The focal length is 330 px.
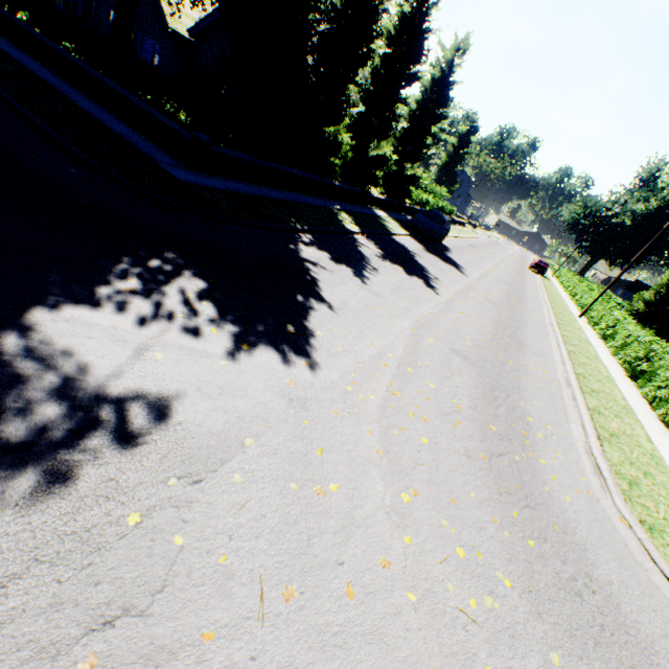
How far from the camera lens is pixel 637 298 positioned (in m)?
47.8

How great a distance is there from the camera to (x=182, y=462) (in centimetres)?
283

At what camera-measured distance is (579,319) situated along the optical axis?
23156 mm

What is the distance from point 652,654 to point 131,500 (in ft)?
17.2

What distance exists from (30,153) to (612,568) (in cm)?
1118

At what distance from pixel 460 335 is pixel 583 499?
457 centimetres

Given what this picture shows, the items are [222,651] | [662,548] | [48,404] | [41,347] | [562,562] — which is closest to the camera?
[222,651]

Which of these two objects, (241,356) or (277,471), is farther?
(241,356)

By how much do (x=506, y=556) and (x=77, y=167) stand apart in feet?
30.6

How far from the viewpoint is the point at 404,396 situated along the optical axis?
5.20 meters

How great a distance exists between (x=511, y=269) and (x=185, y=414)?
1355 inches

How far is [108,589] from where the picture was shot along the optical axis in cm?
202

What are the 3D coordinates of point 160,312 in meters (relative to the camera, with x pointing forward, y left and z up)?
(4.22, 2.20, 0.28)

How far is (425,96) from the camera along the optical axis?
22.1m

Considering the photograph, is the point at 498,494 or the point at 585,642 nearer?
the point at 585,642

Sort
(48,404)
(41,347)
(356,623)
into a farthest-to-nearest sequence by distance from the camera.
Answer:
(41,347) → (48,404) → (356,623)

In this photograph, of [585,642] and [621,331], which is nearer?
[585,642]

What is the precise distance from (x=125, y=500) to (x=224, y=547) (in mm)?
791

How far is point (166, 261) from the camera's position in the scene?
5230mm

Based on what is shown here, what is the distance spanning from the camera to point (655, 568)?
4.60m

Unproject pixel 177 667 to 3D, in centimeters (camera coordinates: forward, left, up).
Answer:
(189, 89, -188)

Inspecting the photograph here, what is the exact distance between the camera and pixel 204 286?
202 inches

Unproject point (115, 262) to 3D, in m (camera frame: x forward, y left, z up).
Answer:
(4.62, 3.02, 0.99)
